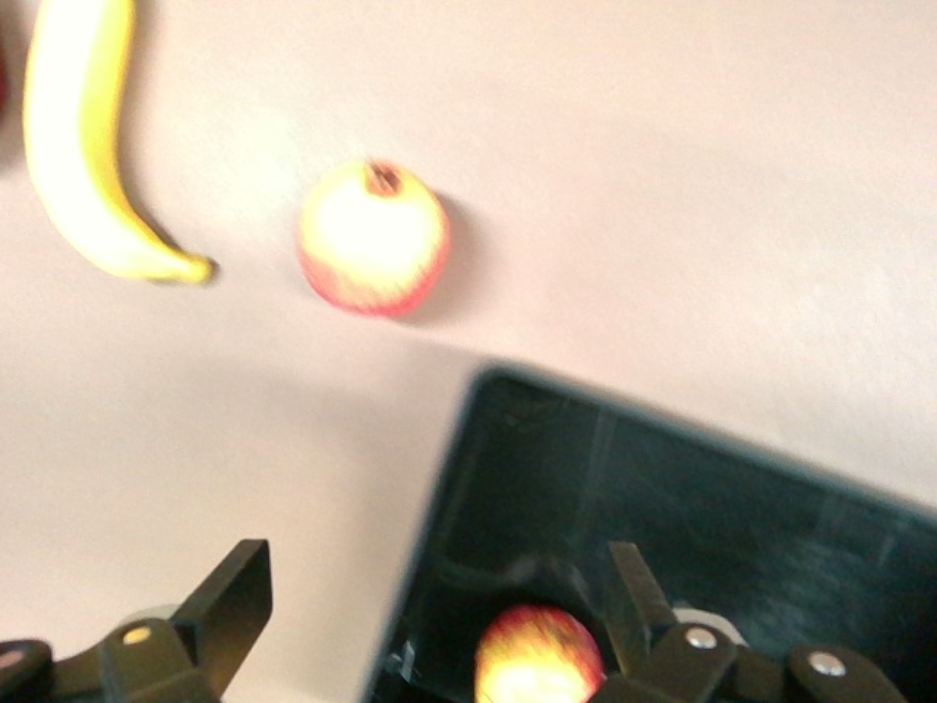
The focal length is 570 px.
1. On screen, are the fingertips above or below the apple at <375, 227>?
The fingertips appear below the apple at <375, 227> in the image.
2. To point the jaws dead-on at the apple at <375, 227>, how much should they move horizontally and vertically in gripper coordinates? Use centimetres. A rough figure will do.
Move the gripper 4 centimetres to the left and 11 centimetres up.
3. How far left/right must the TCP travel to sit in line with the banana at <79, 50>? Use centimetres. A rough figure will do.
Estimate: 22 centimetres to the left.
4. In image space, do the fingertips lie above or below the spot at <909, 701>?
In the shot, the fingertips are above the spot at <909, 701>.
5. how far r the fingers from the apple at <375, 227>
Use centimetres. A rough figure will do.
Close to 16 centimetres.
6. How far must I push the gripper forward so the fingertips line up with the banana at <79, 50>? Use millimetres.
I'd say 181 millimetres.
